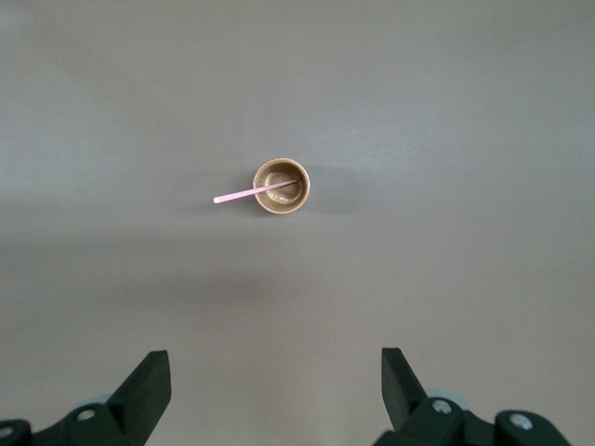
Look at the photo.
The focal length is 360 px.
The camera is separated from the spot at pixel (x=403, y=171) by 630 millimetres.
The distance from the camera to the spot at pixel (x=277, y=274) is 654 millimetres.
The depth of the spot at pixel (x=71, y=359) is 674 millimetres.
The range from the camera to the spot at pixel (x=52, y=213) is 641 millimetres.
The spot at pixel (x=478, y=30) has a depth from the camera of 600 millimetres.
The direct distance between the spot at pixel (x=286, y=337) and the spot at pixel (x=71, y=359) works out to 411 millimetres.
Taking depth into account, the spot at pixel (x=52, y=213) and the spot at pixel (x=478, y=30) are 807 millimetres apart.
The range from the camera to the spot at pixel (x=63, y=127) is 622 millimetres.
